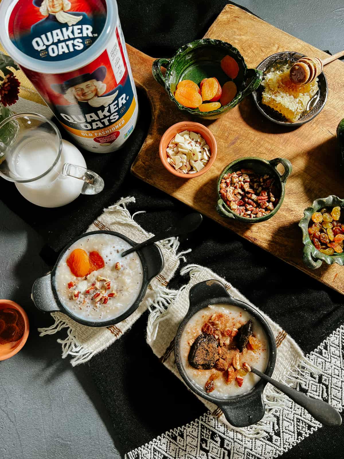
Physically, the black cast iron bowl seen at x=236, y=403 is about 7.0 inches in length.
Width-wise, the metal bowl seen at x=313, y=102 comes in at 3.8 inches.
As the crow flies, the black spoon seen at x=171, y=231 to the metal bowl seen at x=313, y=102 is 10.1 inches.
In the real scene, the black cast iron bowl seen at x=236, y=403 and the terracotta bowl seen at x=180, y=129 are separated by 13.7 inches, point to point.
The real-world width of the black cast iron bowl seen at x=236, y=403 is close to 4.7 inches.
